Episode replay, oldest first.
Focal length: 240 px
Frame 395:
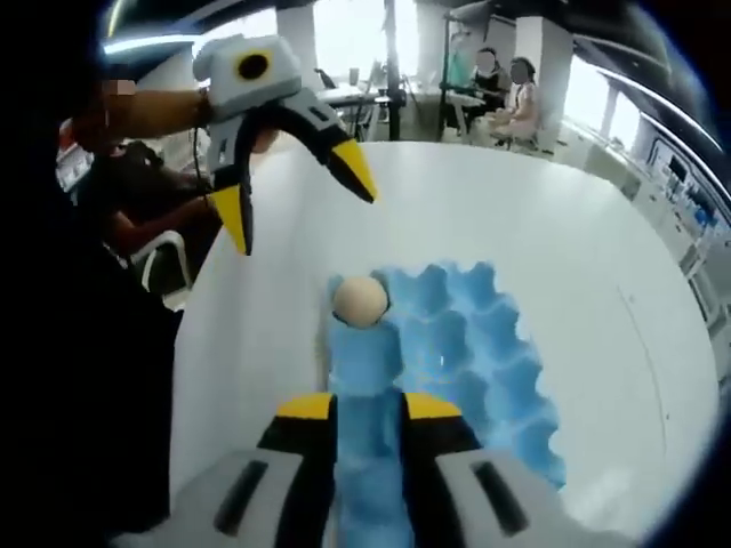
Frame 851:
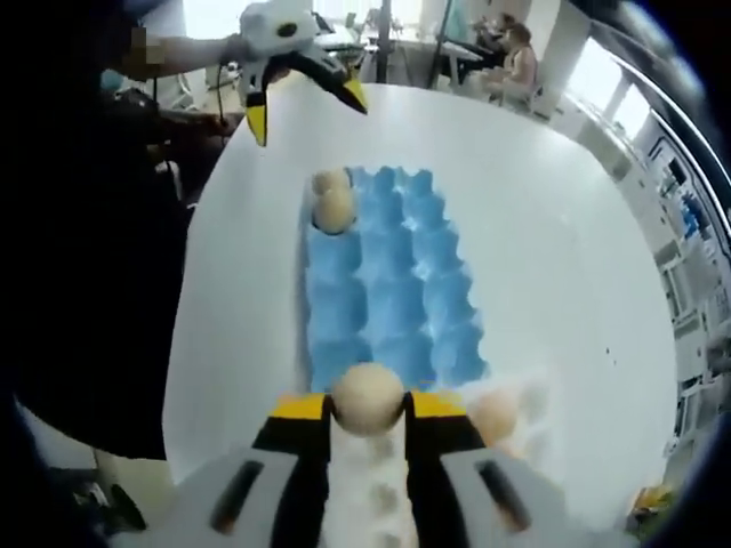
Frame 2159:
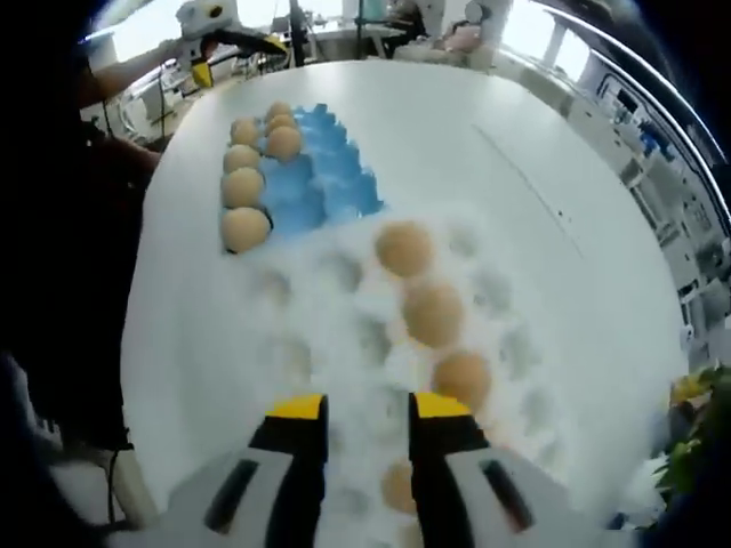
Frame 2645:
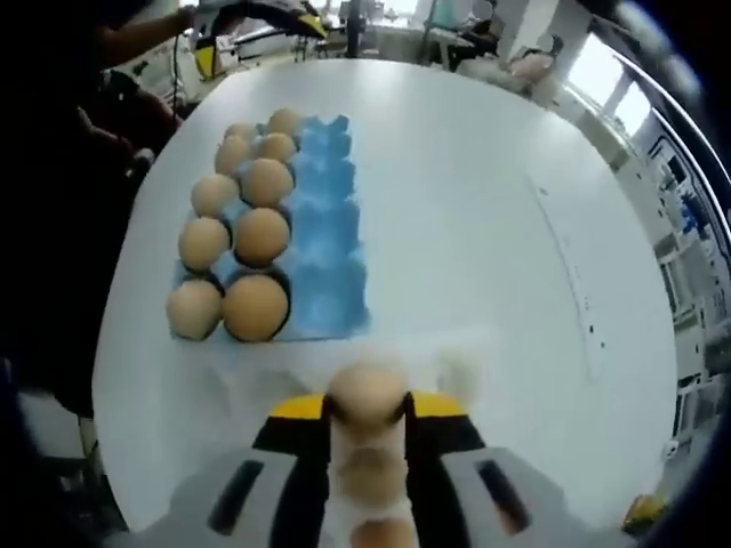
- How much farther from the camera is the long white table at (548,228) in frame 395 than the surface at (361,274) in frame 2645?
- 13.0cm
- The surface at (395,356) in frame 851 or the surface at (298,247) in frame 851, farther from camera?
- The surface at (298,247) in frame 851
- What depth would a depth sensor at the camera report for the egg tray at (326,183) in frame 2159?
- 19.5cm
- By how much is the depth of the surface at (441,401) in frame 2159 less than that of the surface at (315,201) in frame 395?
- 23.8cm
